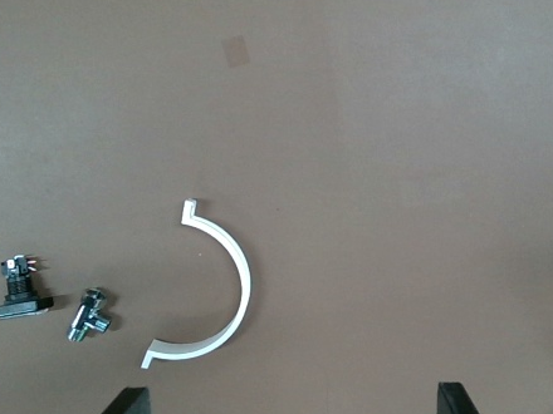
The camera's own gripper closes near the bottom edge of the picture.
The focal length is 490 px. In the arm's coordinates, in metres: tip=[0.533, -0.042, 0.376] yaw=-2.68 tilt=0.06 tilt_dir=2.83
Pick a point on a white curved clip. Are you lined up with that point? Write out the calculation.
White curved clip: at (162, 350)
Where the gripper would land: (302, 223)
Error right in the image ≈ -0.158 m
Error up in the image ≈ -0.136 m
Image right, in the arm's axes = (cos(yaw), sin(yaw)) = (cos(-2.68), sin(-2.68)) = (-0.895, -0.445)
Image up, in the arm's axes = (-sin(yaw), cos(yaw)) = (0.445, -0.895)
Move = error right × image right + error up × image up = -0.158 × (-0.895, -0.445) + (-0.136) × (0.445, -0.895) = (0.081, 0.192) m
New position = tip + move = (0.533, -0.042) + (0.081, 0.192) = (0.614, 0.150) m
Length of the move = √(0.081² + 0.192²) = 0.208 m
Lined up (within 0.02 m)? 0.208 ≥ 0.02, so no
